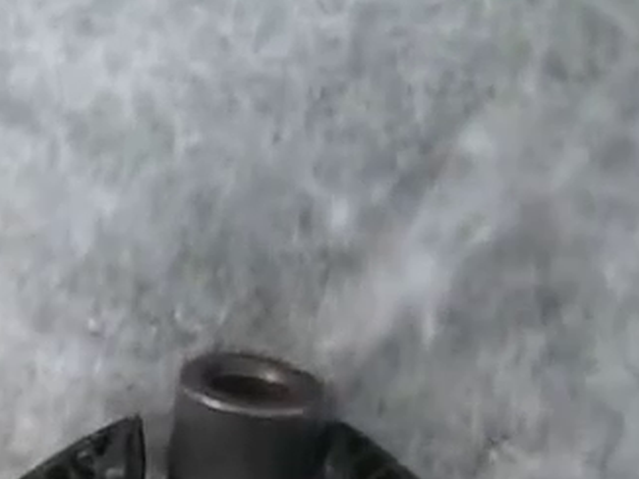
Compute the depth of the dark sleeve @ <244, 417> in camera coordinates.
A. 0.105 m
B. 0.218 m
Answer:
A
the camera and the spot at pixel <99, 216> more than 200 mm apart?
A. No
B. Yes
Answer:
A
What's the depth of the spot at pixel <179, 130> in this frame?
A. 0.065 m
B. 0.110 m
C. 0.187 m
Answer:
B
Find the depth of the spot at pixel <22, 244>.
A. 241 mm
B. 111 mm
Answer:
B
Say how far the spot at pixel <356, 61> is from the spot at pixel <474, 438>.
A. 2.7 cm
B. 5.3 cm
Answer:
B
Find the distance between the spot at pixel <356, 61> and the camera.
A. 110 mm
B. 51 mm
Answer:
A
